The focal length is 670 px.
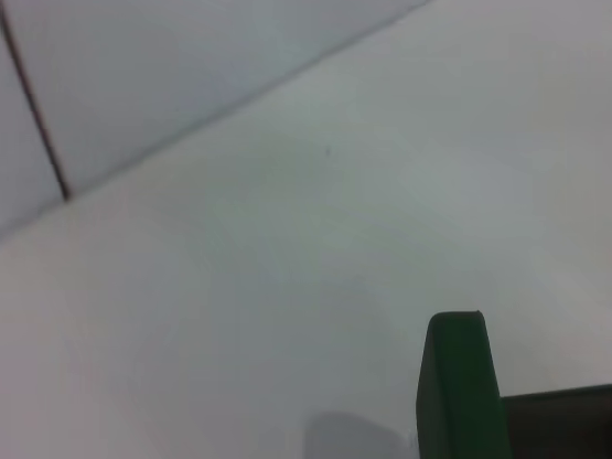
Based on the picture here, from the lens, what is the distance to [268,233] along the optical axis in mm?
362

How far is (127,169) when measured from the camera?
390 mm

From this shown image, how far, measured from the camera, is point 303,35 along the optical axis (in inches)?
17.35

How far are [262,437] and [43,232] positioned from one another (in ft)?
0.540

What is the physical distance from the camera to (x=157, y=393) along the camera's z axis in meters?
0.303

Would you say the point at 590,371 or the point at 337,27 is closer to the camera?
the point at 590,371

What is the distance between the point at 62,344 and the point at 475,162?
24.9 cm

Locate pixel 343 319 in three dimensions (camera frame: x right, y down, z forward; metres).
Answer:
(0.018, 0.044, 0.328)

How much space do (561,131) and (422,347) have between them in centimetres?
18.5

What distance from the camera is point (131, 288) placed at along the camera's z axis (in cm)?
33.8

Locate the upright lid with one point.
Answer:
(458, 413)

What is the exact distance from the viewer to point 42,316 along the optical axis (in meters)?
0.327

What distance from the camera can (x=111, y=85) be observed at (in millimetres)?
359

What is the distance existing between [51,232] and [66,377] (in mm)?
89

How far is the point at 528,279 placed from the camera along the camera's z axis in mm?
346

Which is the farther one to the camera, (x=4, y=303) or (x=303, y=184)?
(x=303, y=184)

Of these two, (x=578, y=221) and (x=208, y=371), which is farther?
(x=578, y=221)

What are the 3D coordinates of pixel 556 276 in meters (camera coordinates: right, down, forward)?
(0.129, 0.024, 0.347)
